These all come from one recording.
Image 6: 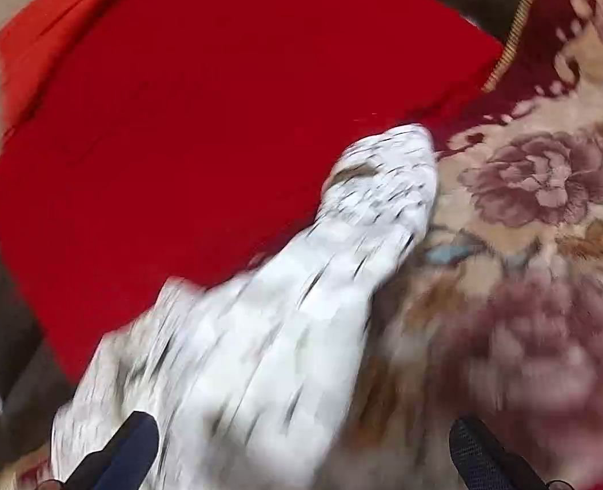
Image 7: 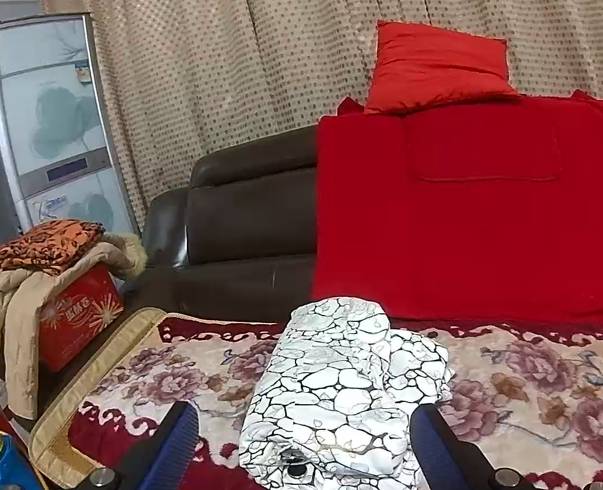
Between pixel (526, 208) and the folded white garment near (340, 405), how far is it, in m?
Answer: Approx. 0.600 meters.
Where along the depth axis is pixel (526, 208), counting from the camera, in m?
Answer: Approx. 0.658 meters.
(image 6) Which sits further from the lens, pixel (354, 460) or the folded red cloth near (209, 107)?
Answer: The folded red cloth near (209, 107).
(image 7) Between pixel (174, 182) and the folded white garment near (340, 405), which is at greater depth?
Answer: Pixel (174, 182).
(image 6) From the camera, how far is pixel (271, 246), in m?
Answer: Approx. 0.417 meters.
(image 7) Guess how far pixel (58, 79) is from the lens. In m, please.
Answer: Approx. 1.015 meters.
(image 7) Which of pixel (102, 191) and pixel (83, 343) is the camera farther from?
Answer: Pixel (102, 191).
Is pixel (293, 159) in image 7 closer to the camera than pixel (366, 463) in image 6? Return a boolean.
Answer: False
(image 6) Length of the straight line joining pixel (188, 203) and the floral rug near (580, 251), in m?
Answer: Approx. 0.439 meters.
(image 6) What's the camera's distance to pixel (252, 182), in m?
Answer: Approx. 0.443 meters.
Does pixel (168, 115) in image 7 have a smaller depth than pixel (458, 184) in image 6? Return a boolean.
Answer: False
